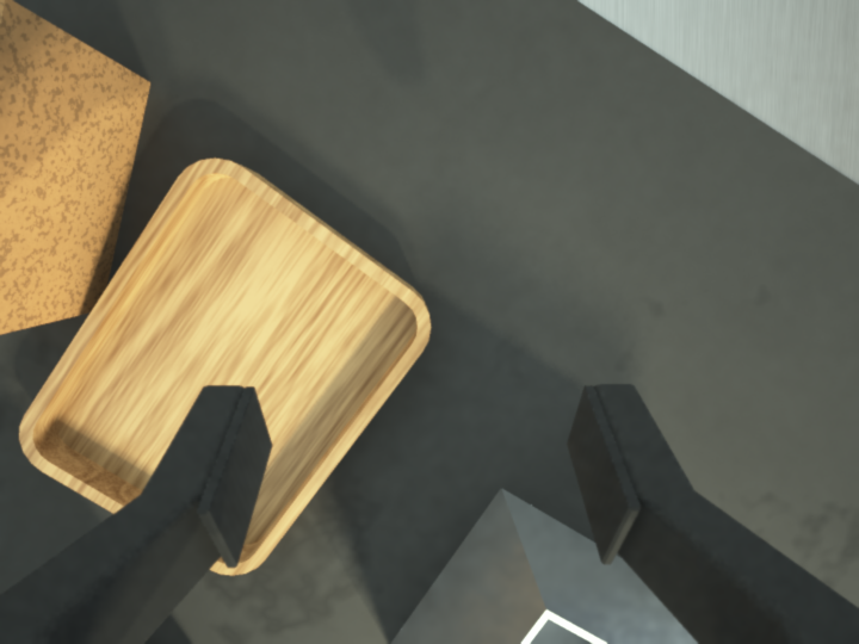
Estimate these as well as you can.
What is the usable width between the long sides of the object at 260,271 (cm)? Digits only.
9.4
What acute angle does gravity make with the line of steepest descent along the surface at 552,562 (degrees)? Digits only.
0
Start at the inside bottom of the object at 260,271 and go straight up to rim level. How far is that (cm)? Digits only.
1.2
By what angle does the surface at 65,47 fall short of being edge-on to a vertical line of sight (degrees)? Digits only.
0
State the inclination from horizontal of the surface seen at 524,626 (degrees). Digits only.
89
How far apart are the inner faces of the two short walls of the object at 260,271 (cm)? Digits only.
12.7
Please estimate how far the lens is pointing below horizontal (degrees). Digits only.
79
